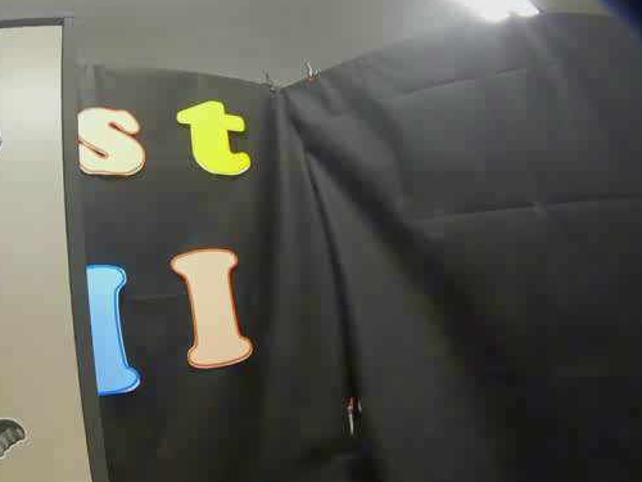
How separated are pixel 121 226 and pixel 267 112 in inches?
25.19

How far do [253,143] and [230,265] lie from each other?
47.0 cm

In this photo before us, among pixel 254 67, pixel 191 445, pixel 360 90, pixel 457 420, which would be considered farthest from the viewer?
pixel 254 67

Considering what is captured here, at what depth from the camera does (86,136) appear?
3.296 feet

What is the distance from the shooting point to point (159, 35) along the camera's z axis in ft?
4.111

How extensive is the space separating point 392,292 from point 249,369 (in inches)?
18.43

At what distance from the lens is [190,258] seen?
3.495 ft

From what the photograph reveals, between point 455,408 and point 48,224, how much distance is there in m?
0.847

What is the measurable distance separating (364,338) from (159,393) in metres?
0.548

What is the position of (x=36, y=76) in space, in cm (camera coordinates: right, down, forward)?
(-25.5, -21.5, 32.2)

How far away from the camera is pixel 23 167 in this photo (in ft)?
0.969

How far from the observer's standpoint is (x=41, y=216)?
296 mm

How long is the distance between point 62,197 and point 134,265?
730mm

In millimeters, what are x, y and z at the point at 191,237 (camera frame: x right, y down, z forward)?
(-358, -15, 1114)

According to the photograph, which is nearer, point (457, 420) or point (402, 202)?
point (457, 420)

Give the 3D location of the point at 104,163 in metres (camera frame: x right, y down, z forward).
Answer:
(-0.568, -0.268, 1.015)

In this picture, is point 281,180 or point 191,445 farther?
point 281,180

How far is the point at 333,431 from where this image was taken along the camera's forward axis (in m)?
0.921

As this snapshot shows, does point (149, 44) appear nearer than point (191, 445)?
No

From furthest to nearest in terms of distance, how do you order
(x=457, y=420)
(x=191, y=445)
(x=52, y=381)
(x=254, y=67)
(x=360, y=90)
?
(x=254, y=67) > (x=360, y=90) > (x=191, y=445) > (x=457, y=420) > (x=52, y=381)

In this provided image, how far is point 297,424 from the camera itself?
0.964 m

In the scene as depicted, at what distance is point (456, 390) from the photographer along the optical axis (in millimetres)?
818

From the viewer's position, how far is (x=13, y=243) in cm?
27.6
